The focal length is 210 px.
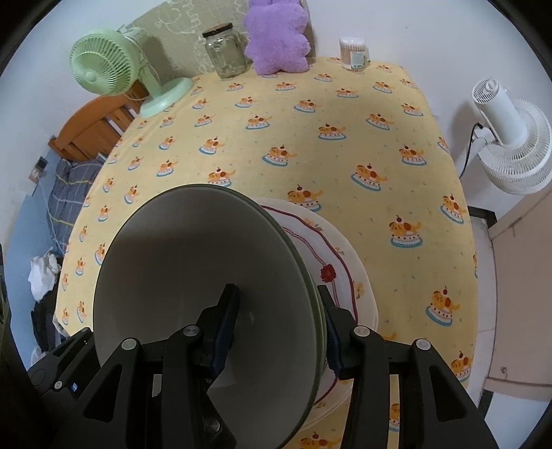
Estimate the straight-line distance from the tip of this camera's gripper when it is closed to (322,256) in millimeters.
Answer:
46

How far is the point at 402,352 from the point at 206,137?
36.1cm

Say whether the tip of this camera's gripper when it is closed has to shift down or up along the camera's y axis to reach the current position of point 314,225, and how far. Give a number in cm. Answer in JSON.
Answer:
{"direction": "up", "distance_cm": 4.5}

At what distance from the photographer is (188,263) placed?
0.377 feet

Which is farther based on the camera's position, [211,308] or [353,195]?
[353,195]

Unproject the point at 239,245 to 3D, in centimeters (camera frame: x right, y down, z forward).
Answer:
(-1.6, 0.4, 9.9)

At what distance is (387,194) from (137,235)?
0.772 ft

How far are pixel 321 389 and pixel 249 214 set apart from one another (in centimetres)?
12.5

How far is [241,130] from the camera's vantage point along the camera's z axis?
298 mm

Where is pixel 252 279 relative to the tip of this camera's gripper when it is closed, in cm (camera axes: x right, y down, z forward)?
(-1.2, -1.6, -2.8)

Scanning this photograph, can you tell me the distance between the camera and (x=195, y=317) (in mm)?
119

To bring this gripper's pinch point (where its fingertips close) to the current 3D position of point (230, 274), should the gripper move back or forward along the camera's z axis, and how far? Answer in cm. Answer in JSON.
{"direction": "back", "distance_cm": 1.8}

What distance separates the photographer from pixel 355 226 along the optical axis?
0.205 meters

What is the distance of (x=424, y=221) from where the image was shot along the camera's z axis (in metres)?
0.190

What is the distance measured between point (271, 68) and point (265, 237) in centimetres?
44.8

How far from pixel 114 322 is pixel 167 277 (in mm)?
48

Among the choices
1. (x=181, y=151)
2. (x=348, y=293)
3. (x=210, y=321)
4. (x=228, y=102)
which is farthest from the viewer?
(x=228, y=102)

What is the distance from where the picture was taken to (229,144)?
0.954ft

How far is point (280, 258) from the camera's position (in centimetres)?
6.9

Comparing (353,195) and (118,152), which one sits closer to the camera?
(353,195)

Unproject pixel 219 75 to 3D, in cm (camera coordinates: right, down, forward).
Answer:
(-13.4, -39.5, 39.7)

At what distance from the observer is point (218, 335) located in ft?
0.249

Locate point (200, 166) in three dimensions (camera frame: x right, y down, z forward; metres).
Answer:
(-0.108, -0.103, 0.286)

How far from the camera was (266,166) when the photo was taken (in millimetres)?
258

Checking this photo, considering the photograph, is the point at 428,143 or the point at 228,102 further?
the point at 228,102

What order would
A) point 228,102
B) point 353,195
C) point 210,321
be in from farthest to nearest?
point 228,102 > point 353,195 > point 210,321

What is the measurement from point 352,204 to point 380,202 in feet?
0.109
